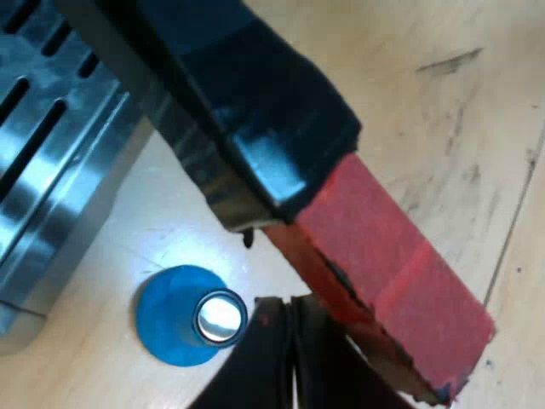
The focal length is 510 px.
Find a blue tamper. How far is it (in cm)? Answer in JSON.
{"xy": [183, 318], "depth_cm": 21.5}
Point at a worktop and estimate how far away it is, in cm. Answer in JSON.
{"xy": [443, 102], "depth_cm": 36.2}
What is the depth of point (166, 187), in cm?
27.8
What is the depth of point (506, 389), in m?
0.341
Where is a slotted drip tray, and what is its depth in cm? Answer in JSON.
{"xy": [51, 162], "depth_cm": 20.5}
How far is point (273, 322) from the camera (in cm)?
9.9
